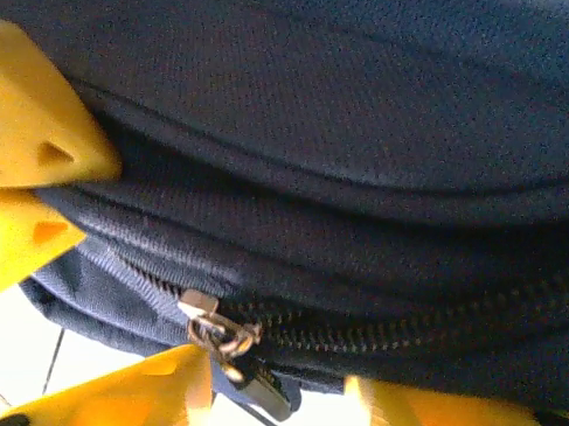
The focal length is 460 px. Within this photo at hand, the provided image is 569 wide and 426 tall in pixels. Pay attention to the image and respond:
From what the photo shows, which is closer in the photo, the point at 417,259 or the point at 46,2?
the point at 417,259

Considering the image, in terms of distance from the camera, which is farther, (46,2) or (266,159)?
(46,2)

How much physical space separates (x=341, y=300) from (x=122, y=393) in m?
0.037

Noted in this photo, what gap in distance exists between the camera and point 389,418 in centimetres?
6.4

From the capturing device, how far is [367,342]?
0.071 meters

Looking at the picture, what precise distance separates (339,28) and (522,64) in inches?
1.24

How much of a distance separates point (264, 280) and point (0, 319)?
280 millimetres

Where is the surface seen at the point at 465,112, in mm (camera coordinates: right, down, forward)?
(28, -15, 71)

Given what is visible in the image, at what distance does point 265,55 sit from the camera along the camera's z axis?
0.084 meters

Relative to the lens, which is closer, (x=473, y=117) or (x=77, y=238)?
(x=473, y=117)

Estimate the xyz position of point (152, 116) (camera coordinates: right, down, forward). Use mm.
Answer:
(-24, -18, 82)

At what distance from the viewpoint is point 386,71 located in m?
0.078

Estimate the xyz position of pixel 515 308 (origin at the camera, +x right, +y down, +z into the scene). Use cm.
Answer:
(3.1, 1.3, 6.3)

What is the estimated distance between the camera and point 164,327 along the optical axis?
10.5 cm

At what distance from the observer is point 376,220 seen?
71 millimetres

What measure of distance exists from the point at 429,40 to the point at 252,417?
7.32 inches

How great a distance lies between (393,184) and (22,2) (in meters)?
0.102

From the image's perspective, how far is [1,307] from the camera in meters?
0.281

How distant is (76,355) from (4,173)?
8.34 inches

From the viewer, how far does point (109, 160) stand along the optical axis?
8.5 centimetres

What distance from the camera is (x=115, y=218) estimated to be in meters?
0.078
